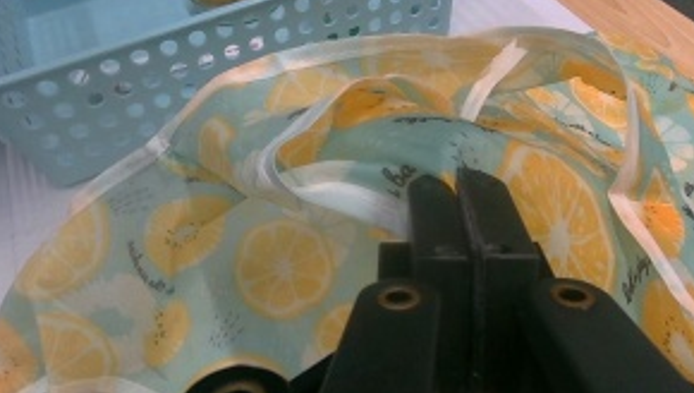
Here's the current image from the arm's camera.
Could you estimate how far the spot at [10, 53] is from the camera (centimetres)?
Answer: 35.9 centimetres.
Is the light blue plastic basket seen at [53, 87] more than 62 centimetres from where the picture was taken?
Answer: No.
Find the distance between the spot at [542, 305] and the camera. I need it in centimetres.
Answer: 6.8 centimetres.
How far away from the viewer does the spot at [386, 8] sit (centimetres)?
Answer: 31.6 centimetres.
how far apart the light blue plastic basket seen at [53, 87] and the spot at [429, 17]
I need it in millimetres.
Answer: 219 millimetres.
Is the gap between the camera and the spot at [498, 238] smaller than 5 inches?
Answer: Yes.
